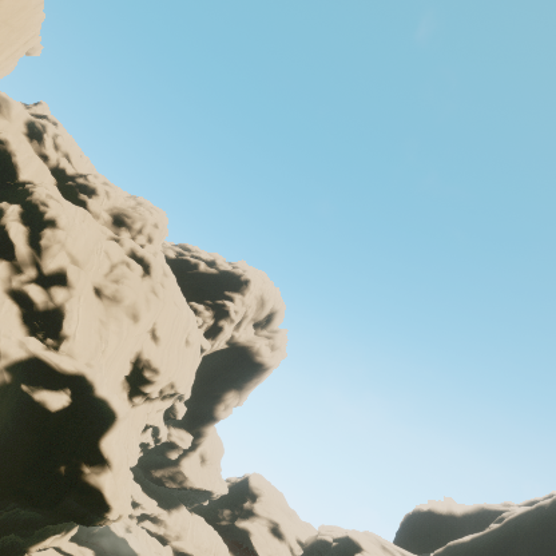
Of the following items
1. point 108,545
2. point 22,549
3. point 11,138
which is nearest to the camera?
point 22,549

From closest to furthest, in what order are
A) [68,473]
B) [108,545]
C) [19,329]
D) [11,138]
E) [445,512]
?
[68,473] → [19,329] → [11,138] → [108,545] → [445,512]

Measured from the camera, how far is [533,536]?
4975 centimetres

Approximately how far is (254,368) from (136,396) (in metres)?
35.6

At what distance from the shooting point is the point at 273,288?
237ft

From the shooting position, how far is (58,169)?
48.1m

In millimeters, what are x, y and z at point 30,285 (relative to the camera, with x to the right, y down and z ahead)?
(-17829, 591, 29709)

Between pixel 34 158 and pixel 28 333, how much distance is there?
25683 millimetres

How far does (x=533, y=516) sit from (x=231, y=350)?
145 feet

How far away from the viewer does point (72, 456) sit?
907 inches

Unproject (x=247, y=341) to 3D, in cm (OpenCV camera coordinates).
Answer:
(-504, 1034, 6781)

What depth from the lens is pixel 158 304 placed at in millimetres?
37219

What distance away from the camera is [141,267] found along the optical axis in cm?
4005

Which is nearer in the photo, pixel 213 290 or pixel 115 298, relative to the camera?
pixel 115 298

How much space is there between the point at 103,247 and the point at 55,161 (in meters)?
17.1

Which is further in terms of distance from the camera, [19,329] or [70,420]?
[19,329]

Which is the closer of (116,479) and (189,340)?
(116,479)

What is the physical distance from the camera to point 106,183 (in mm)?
50501

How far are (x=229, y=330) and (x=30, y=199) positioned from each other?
1258 inches

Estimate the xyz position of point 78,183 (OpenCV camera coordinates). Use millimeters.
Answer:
(-22553, -10436, 47417)

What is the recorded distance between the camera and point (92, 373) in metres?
25.5

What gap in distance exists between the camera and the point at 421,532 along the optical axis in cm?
7442

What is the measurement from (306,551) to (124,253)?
54.9 meters
